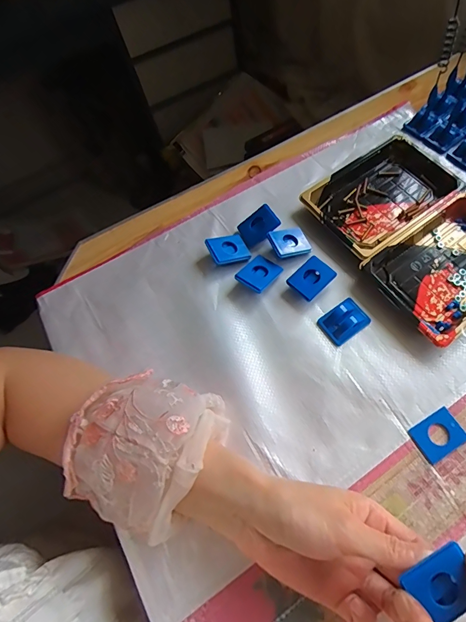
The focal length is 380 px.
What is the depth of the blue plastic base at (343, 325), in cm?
38.2
